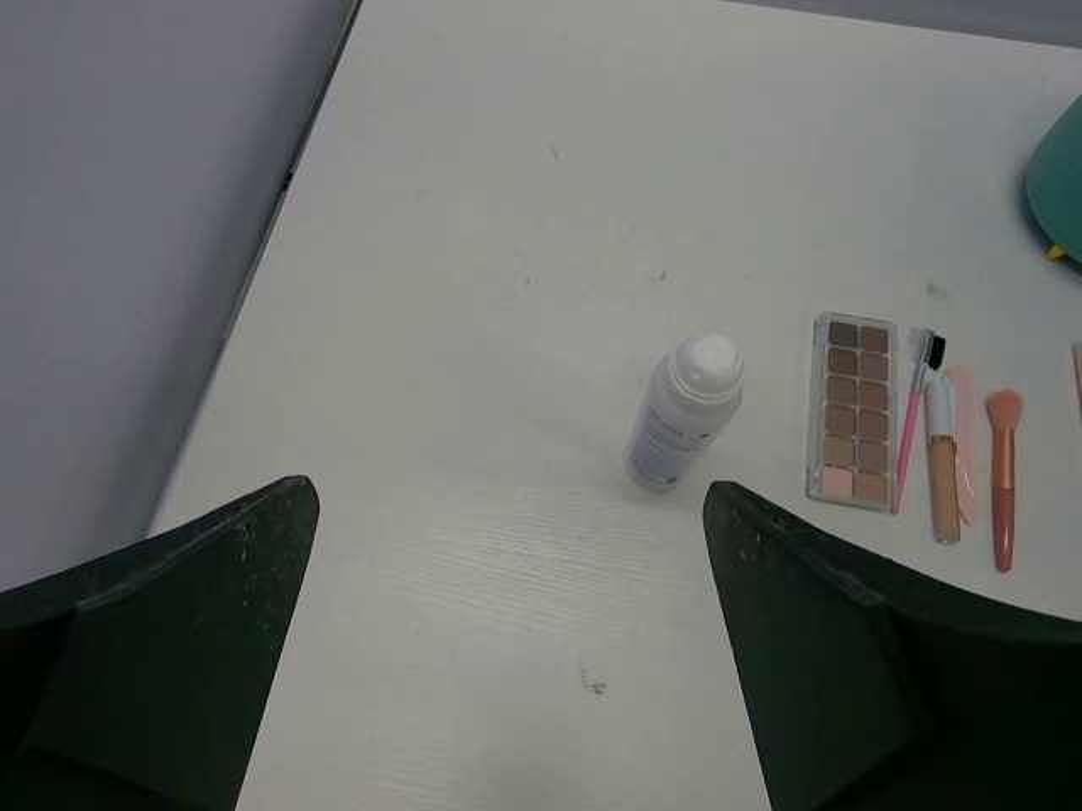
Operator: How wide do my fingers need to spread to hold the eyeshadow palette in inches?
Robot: Close to 2.1 inches.
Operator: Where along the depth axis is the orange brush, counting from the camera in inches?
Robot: The camera is 16.7 inches from the orange brush.
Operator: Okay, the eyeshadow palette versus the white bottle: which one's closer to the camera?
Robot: The white bottle is closer to the camera.
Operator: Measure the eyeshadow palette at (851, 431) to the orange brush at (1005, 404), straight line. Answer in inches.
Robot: Somewhere around 4.1 inches.
